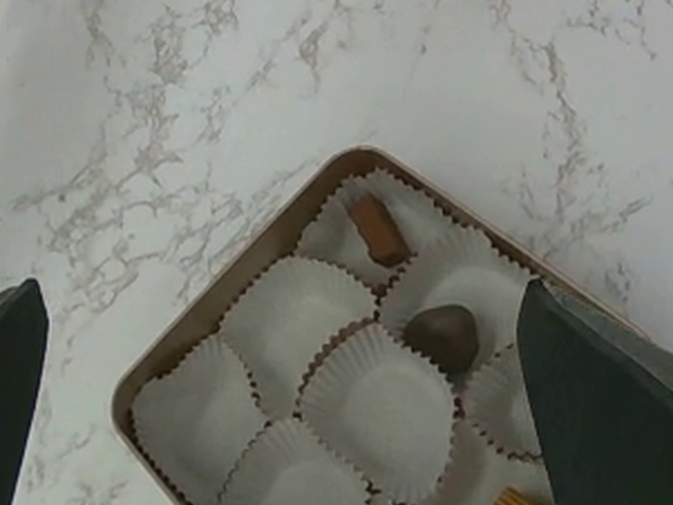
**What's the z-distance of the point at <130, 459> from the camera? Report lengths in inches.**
Estimated at 18.0 inches.

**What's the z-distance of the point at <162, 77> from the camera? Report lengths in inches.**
Estimated at 22.3 inches.

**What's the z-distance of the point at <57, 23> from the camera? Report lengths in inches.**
Estimated at 24.5 inches.

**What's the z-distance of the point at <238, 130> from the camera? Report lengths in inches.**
Estimated at 20.8 inches.

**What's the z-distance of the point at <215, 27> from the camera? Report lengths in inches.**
Estimated at 22.5 inches.

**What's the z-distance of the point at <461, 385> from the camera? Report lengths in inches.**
Estimated at 15.8 inches.

